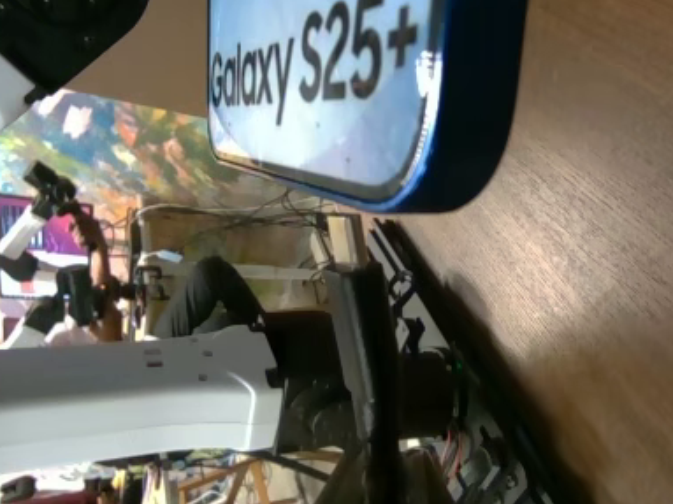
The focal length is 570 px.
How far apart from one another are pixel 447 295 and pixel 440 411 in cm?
11.5

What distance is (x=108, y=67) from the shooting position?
74.5 cm

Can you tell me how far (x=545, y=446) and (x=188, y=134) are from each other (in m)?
2.359

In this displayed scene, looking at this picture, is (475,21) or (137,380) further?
(137,380)

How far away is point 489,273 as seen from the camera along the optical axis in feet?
1.397

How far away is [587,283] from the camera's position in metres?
0.340

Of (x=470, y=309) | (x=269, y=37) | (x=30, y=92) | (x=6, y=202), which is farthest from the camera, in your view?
(x=6, y=202)

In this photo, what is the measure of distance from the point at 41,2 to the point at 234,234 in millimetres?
2344

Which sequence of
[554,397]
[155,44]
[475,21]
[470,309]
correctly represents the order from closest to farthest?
[475,21] → [554,397] → [470,309] → [155,44]

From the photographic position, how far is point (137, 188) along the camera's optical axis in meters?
2.548

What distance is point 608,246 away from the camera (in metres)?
0.327

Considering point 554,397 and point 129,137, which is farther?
point 129,137

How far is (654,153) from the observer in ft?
0.997

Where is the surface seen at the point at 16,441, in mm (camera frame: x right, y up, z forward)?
(-155, -93, 290)

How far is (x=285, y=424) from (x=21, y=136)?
7.874 feet

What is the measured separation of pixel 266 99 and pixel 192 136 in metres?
2.551

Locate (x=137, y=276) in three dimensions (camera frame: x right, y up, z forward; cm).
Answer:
(-71.3, -9.2, 214.3)

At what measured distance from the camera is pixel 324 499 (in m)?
0.072

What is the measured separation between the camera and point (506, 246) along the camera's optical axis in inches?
16.18

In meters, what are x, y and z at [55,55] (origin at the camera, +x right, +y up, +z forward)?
(-0.097, 0.069, 0.210)

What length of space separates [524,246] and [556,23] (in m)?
0.154

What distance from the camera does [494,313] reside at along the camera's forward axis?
0.418 meters
